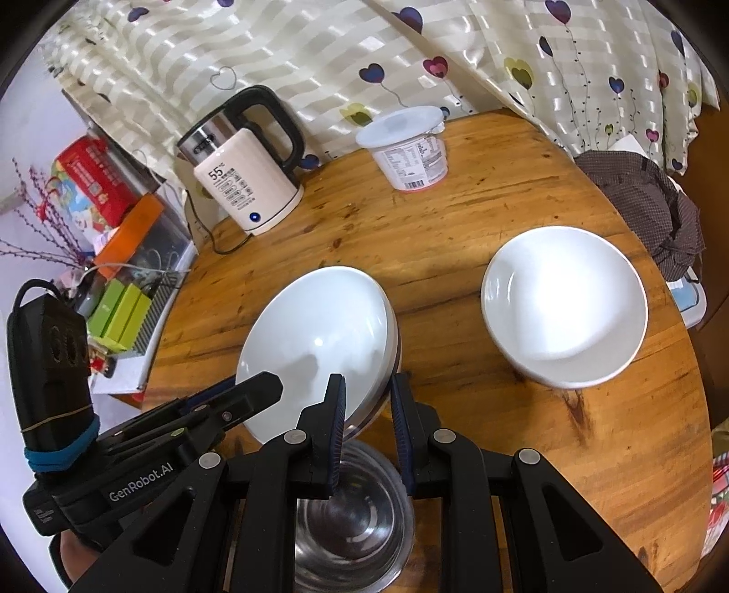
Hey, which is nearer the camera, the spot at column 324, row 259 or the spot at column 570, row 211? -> spot at column 570, row 211
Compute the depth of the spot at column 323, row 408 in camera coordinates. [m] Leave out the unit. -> 0.095
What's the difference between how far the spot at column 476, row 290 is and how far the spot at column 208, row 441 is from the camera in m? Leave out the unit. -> 0.130
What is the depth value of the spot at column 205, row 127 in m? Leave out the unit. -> 0.326
